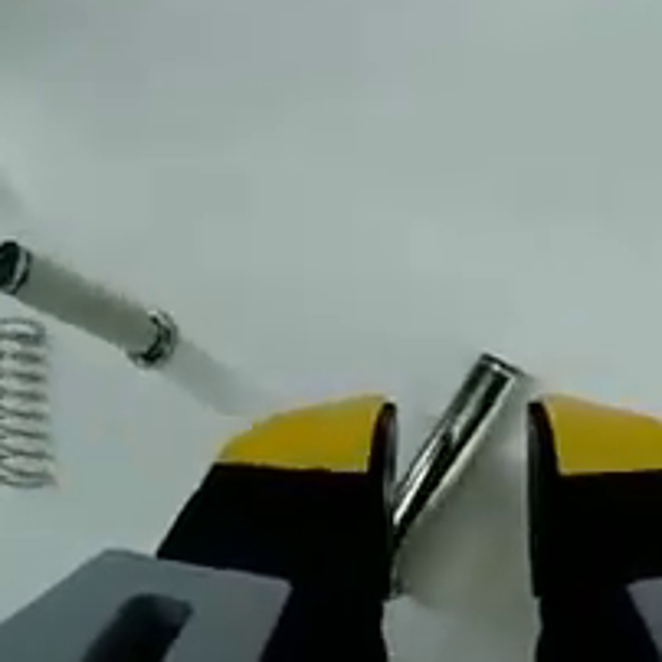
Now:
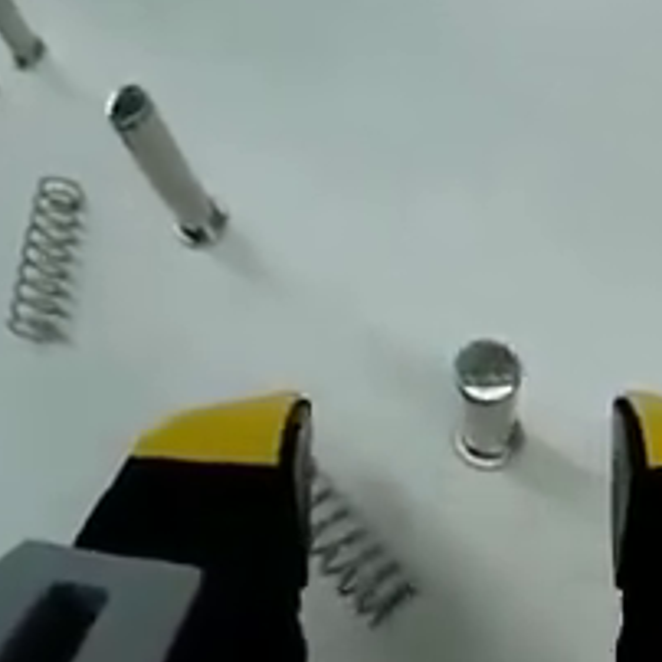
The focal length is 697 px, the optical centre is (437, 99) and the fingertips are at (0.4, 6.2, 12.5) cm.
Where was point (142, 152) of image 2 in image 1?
[47, 300]
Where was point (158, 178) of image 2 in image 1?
[82, 318]
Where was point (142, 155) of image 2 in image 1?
[43, 305]
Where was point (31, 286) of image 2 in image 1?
[9, 433]
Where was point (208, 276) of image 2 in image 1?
[164, 395]
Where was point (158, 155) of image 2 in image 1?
[71, 296]
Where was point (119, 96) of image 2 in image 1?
out of view
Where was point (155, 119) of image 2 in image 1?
[45, 267]
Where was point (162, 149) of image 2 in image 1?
[71, 289]
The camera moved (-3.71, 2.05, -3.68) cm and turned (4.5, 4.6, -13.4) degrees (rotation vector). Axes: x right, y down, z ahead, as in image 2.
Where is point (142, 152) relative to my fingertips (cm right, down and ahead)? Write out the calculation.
Same point in image 1: (47, 300)
Lens distortion: too large to triangulate
Depth: about 16.3 cm
Right of the camera: about -7.4 cm
Down from the camera: about 1.3 cm
Offset = (right, down, depth) - fingertips = (-7.4, 1.3, 16.3) - (0.4, 6.2, 12.5) = (-7.8, -4.9, 3.8) cm
Between the fingers? no
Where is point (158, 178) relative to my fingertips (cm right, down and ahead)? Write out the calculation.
Same point in image 1: (82, 318)
Lens distortion: too large to triangulate
Depth: about 17.2 cm
Right of the camera: about -7.3 cm
Down from the camera: about 2.1 cm
Offset = (right, down, depth) - fingertips = (-7.3, 2.1, 17.2) - (0.4, 6.2, 12.5) = (-7.7, -4.1, 4.7) cm
Between the fingers? no
